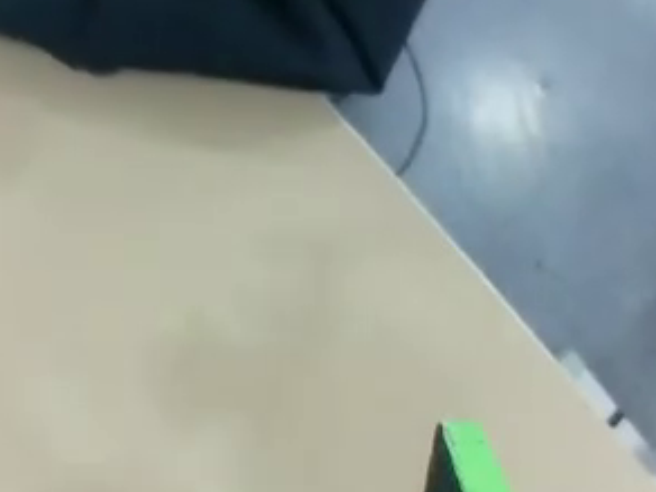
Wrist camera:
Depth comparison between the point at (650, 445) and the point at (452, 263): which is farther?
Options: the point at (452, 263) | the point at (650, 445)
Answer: the point at (650, 445)
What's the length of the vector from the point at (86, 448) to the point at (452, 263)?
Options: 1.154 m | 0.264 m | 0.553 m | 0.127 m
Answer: 0.264 m
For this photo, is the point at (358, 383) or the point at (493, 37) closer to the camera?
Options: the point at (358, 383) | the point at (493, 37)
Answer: the point at (358, 383)
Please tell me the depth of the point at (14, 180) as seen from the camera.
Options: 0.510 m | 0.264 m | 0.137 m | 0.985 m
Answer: 0.510 m
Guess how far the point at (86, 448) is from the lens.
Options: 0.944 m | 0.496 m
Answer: 0.496 m
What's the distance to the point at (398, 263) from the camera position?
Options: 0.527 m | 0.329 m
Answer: 0.527 m
